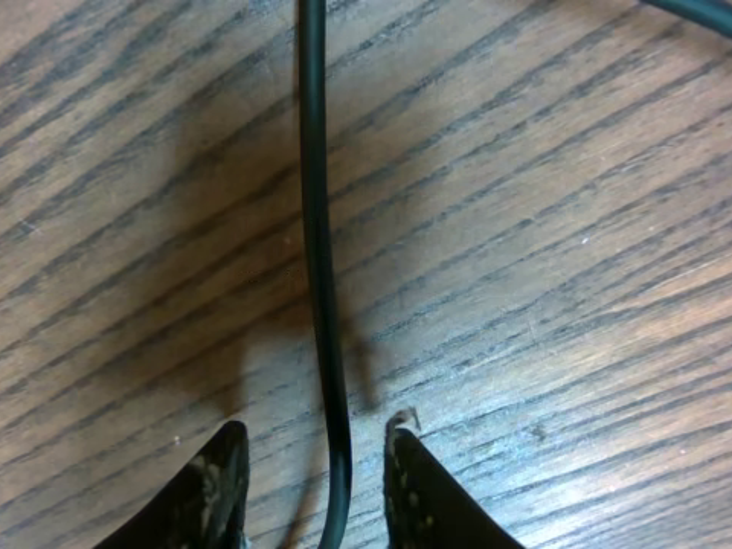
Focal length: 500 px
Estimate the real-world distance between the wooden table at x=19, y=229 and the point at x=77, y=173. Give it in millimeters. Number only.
16
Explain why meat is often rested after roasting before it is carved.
Resting lets the juices settle back through the meat, so less is lost when it is cut.
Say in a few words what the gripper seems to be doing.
Possibly reaching to grasp a cable.
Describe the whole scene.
A dark, thin cable runs down a brown wood-grain surface and passes between two dark gripper fingers at the bottom. Another piece of dark cable shows at the top right corner. Shadows fall on the left and middle of the surface, while the lower right is brighter.
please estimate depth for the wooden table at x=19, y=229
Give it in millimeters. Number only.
88
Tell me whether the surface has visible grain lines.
Yes, dark grain lines run across it.
